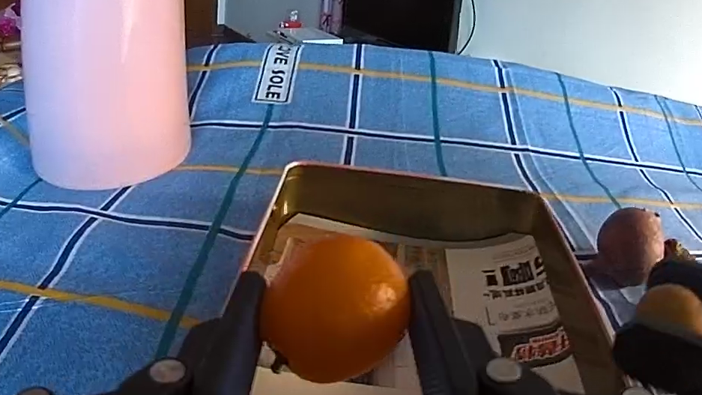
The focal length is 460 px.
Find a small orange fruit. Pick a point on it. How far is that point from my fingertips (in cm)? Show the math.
Where the fingertips would meet: pixel (334, 287), depth: about 13.1 cm
Small orange fruit: pixel (338, 303), depth: about 10.0 cm
Forward = object depth - fingertip depth = 10.0 - 13.1 = -3.1 cm
Right of the fingertips: about 0.1 cm
Down from the fingertips: about -0.4 cm
Total distance = sqrt(forward^2 + right^2 + down^2) = sqrt((-3.1)^2 + 0.1^2 + (-0.4)^2) = 3.1 cm
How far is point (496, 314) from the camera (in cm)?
21.8
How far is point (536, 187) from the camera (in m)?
0.355
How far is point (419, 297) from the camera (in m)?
0.105
